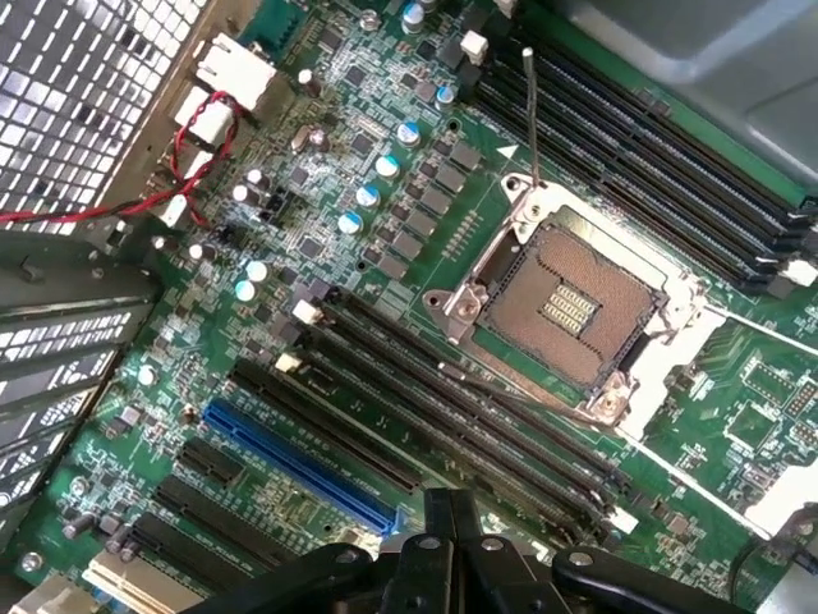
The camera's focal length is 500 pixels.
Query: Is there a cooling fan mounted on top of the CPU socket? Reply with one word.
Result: No
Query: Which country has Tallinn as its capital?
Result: Estonia
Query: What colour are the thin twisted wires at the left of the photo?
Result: Red and black
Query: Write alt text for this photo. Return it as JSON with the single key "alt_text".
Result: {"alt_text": "A green computer motherboard inside a metal case, with an open CPU socket between banks of memory slots and a black gripper at the bottom edge."}
Query: I'm about to grab the bare CPU socket at (569, 307). How wide is it in centimetres?
Result: 5.8
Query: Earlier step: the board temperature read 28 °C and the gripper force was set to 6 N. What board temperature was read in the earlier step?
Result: 28 °C
